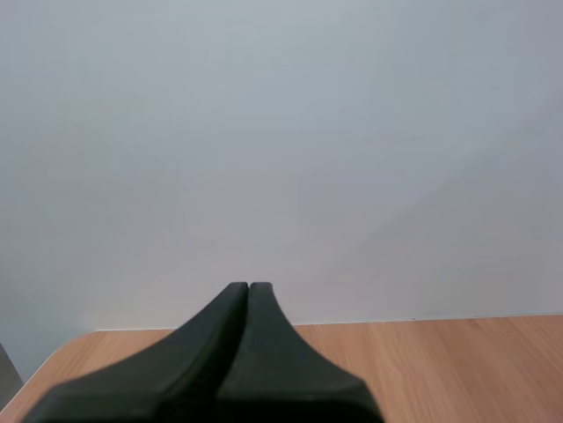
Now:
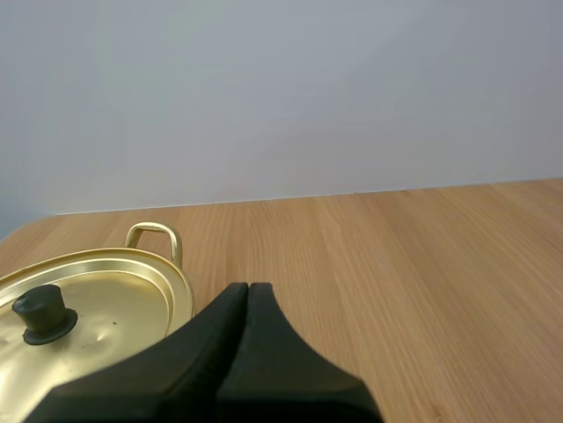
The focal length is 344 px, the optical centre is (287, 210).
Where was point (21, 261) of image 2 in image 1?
hidden
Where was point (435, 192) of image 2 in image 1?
[508, 323]
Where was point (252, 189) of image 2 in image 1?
[299, 311]
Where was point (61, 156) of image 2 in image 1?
[106, 275]
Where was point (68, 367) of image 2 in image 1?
out of view
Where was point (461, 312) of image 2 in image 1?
out of view
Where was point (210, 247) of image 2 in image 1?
hidden
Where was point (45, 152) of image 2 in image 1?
[92, 272]
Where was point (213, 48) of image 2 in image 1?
[265, 178]
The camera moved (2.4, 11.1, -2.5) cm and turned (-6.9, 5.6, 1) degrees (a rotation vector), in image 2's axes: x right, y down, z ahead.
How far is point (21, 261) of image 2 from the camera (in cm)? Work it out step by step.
Match in image 1: hidden, so can't triangulate
Estimated depth ≈ 40.0 cm
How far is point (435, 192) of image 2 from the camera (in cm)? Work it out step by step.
Match in image 1: (508, 323)
Lens distortion: small
Corrected for the turn = (508, 323) rotated by (6.9, -5.6, -1) degrees = (459, 271)
Disparity in y = 271 - 192 = 79 px
Pixels from centre = 271 - 210 = 61 px
Depth = (focal length * move down - pixels from centre * move ahead) / disparity = (344 * 11.1 - 61 * (-2.5)) / 79 = (3818.4 - (-152.5)) / 79 = 3970.9 / 79 = 50.3 cm
